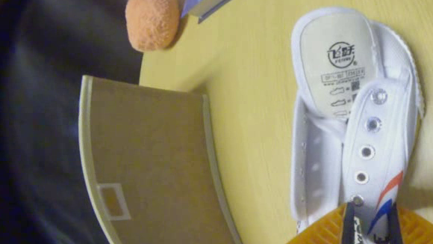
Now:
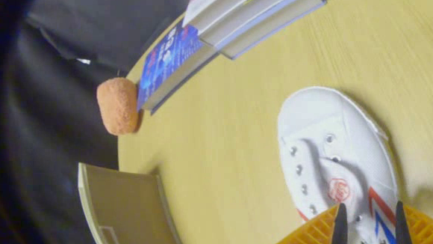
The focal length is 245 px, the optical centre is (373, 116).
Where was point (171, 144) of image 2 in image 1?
[231, 52]
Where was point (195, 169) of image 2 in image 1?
[286, 79]
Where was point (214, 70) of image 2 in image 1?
out of view
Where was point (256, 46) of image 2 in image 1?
out of view
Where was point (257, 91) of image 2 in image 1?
out of view
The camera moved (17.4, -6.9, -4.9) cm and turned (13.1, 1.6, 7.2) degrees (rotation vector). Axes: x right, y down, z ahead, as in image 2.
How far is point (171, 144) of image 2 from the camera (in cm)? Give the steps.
Same point in image 1: (231, 52)
Lens distortion: too large to triangulate
Estimated depth ≈ 33.2 cm
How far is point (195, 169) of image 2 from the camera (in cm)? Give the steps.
Same point in image 1: (286, 79)
Lens distortion: too large to triangulate
Estimated depth ≈ 29.7 cm
